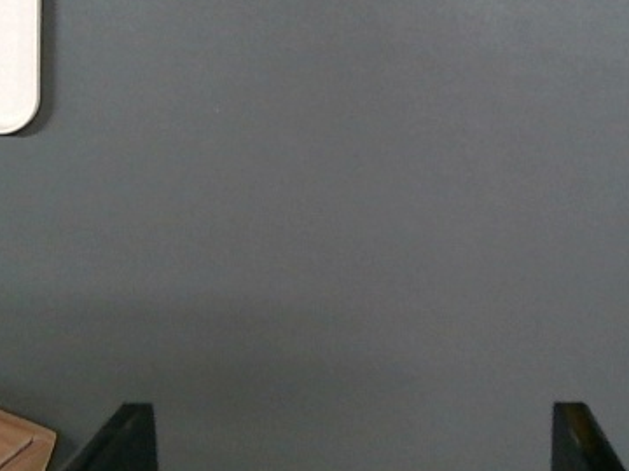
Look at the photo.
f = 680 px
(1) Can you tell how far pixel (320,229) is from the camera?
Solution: about 59.5 cm
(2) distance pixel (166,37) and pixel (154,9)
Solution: about 2.6 cm
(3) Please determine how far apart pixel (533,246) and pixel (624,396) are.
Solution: about 16.2 cm
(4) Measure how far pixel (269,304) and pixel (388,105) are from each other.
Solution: about 20.5 cm
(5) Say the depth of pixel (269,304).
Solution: about 61.2 cm
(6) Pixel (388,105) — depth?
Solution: about 56.8 cm
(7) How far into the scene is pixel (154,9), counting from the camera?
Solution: about 57.9 cm
